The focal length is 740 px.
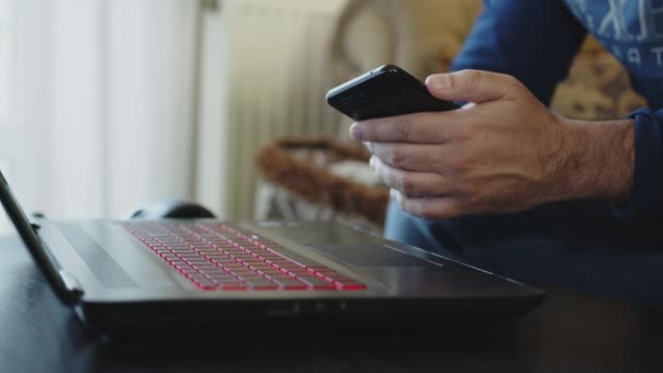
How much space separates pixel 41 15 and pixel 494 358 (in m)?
1.76

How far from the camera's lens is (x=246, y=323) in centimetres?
36

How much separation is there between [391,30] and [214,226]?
1.52 m

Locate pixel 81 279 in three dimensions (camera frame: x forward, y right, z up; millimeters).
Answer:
(373, -126, -47)

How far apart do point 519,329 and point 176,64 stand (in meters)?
1.81

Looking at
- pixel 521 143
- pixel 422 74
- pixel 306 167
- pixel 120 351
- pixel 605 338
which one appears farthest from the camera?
pixel 422 74

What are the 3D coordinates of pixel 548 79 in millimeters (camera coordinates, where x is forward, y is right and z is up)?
(926, 271, 134)

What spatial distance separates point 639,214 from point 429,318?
28 centimetres

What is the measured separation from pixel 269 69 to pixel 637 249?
180 cm

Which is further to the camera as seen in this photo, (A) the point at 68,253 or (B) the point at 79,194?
(B) the point at 79,194

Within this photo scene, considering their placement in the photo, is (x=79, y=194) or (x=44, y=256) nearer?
(x=44, y=256)

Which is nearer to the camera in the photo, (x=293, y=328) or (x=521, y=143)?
(x=293, y=328)

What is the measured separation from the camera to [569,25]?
928 millimetres

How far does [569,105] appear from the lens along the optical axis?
158cm

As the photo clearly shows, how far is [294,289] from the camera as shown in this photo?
0.38 m

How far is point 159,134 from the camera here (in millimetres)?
2113

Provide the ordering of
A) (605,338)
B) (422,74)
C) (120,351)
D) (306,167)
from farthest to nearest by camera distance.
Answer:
1. (422,74)
2. (306,167)
3. (605,338)
4. (120,351)

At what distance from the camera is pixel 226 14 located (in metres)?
2.19

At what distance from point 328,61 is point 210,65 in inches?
14.1

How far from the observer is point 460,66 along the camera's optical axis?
3.00 ft

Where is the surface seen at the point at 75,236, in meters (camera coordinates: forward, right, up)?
(0.53, -0.19, -0.04)

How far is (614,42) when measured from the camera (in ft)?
2.45

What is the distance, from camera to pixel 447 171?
55 centimetres
